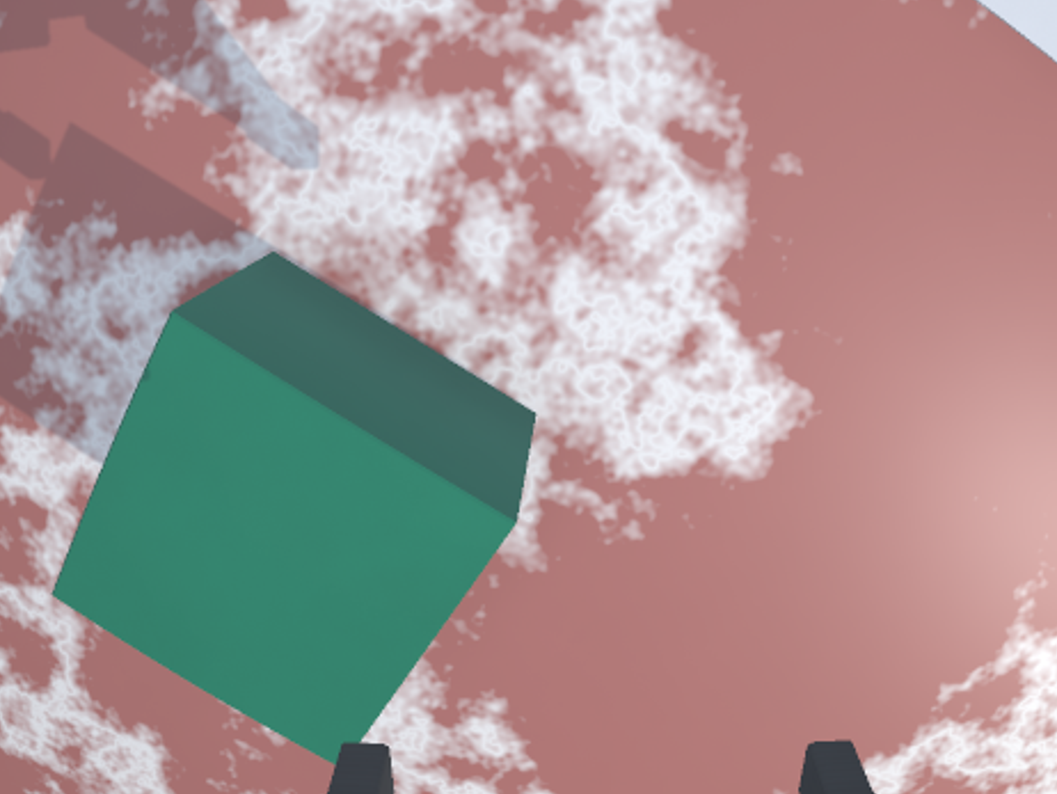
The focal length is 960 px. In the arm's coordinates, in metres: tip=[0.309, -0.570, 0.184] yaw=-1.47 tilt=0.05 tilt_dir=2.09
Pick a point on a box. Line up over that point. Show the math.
Box: at (296, 504)
Spot straight below the gripper: (600, 434)
Gap right in the picture ~ -0.082 m
Gap up in the picture ~ 0.010 m, ignoring height (the point only appears below the landing spot because of the viewpoint)
Picture right, in the arm's axes = (cos(yaw), sin(yaw)) = (cos(-1.47), sin(-1.47)) = (0.101, -0.995)
Picture up, in the arm's axes = (-sin(yaw), cos(yaw)) = (0.995, 0.101)
Move = gap right * picture right + gap up * picture up = -0.082 * (0.101, -0.995) + 0.010 * (0.995, 0.101) = (0.002, 0.083) m
New position = tip + move = (0.309, -0.570) + (0.002, 0.083) = (0.311, -0.487) m
Length of the move = sqrt(0.002**2 + 0.083**2) = 0.083 m
Already lined up (within 0.02 m)? 0.083 >= 0.02, so no
